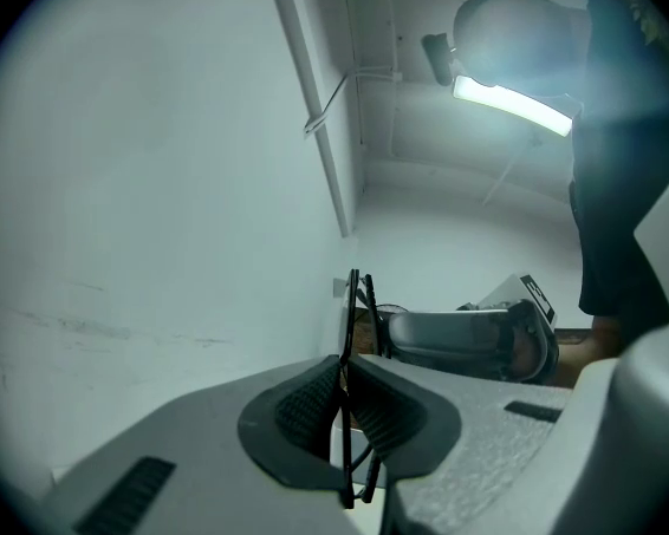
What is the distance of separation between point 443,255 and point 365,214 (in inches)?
42.94

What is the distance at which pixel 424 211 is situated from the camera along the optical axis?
2.137 m

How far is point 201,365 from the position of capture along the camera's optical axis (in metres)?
0.401

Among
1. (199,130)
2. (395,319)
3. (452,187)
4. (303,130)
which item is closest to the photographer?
(395,319)

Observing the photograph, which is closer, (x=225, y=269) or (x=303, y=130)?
(x=225, y=269)

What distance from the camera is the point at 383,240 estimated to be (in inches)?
81.05

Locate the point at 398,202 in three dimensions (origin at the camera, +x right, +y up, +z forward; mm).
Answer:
(867, 883, 2251)

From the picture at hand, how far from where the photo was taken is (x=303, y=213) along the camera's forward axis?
945mm

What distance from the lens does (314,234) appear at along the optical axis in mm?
1168

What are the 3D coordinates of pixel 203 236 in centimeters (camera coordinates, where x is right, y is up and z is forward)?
(-33.2, 7.8, 39.5)

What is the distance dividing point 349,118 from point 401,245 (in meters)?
1.419

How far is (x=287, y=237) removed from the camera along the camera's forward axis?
823 mm

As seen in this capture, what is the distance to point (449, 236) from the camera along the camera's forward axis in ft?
6.395

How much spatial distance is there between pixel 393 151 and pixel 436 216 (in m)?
1.006

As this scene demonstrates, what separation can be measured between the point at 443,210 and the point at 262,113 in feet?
7.777

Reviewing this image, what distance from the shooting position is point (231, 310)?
520mm

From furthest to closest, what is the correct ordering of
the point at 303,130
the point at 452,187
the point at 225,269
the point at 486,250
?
the point at 452,187 > the point at 486,250 > the point at 303,130 > the point at 225,269

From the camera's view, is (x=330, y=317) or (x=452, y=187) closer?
(x=330, y=317)

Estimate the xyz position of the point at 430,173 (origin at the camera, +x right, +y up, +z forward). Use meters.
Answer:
(1.249, 1.241, 1.998)

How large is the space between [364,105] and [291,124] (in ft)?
4.870

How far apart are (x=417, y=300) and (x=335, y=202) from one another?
1.279m

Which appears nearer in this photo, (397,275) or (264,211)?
(264,211)

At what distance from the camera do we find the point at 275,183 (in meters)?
0.658
